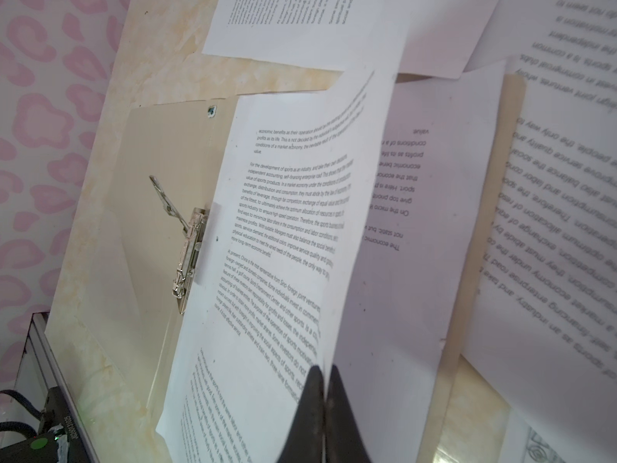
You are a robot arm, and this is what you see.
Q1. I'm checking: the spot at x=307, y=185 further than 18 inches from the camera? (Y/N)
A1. N

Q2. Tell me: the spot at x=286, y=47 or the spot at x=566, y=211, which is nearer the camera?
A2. the spot at x=566, y=211

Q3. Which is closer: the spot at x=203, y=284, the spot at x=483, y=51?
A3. the spot at x=483, y=51

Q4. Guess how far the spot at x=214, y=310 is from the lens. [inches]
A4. 9.1 inches

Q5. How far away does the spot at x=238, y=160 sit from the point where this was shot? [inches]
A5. 9.4 inches

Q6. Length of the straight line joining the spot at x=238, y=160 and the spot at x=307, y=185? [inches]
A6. 3.3 inches

